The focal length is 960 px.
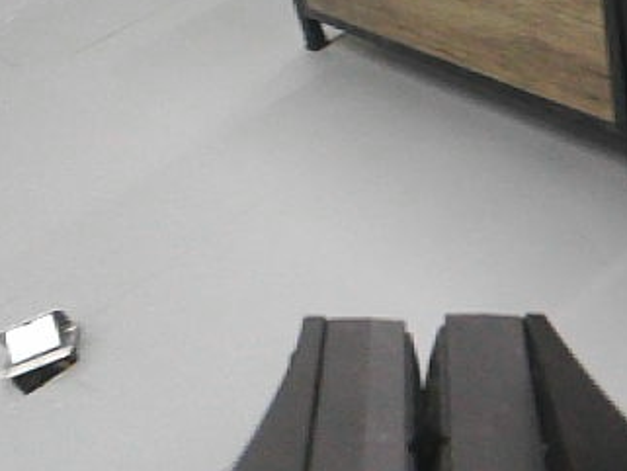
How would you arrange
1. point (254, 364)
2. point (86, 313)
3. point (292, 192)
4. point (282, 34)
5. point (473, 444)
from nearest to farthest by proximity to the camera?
point (473, 444) < point (254, 364) < point (86, 313) < point (292, 192) < point (282, 34)

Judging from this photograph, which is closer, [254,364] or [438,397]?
[438,397]

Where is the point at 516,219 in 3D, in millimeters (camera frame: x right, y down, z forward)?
(348, -25, 1639)

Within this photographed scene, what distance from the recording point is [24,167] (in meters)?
2.245

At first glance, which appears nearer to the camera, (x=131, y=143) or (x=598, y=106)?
(x=598, y=106)

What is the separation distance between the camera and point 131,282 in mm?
1796

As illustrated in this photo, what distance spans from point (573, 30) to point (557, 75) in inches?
4.45

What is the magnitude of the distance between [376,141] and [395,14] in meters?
0.264

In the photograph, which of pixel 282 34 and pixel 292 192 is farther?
pixel 282 34

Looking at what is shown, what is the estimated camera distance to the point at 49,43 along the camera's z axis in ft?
9.197

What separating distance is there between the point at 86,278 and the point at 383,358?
1774 millimetres

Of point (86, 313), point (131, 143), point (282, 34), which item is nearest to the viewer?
point (86, 313)

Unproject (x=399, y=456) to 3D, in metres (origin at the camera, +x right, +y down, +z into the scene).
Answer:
(0.009, 0.023, 0.105)

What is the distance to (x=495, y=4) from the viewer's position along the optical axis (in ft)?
5.374

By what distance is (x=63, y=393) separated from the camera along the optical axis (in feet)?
5.291

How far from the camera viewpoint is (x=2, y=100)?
2.565 meters

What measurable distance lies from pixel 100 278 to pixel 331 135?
540 mm

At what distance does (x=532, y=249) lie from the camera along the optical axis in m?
1.572

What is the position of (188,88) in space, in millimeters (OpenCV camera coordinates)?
(-304, -357, 2362)

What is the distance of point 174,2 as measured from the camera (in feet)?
9.286

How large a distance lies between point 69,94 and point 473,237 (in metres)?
1.288

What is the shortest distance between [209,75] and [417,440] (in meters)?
2.333

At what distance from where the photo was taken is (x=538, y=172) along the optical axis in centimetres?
172.8
